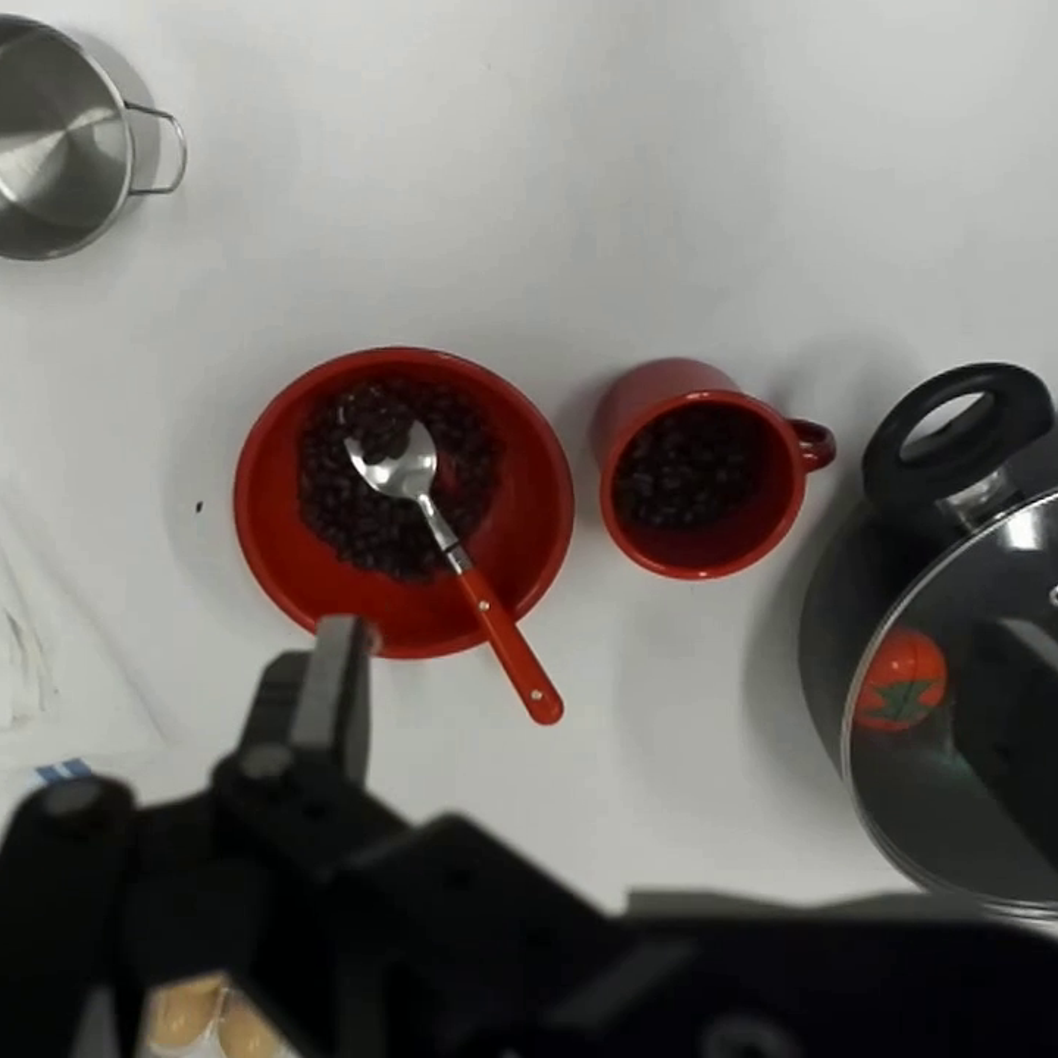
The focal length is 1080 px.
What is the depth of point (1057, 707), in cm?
13.6
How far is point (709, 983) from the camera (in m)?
0.078
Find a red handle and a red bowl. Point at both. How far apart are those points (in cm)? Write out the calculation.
Red handle: at (506, 638), depth ≈ 52.2 cm
Red bowl: at (529, 573), depth ≈ 53.6 cm
Gap in the image plane ≈ 3.3 cm
Depth gap = 53.6 − 52.2 = 1.4 cm
Distance = √(gap in the image plane² + depth gap²) = √(3.3² + 1.4²) = 3.6 cm
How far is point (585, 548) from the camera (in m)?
0.578
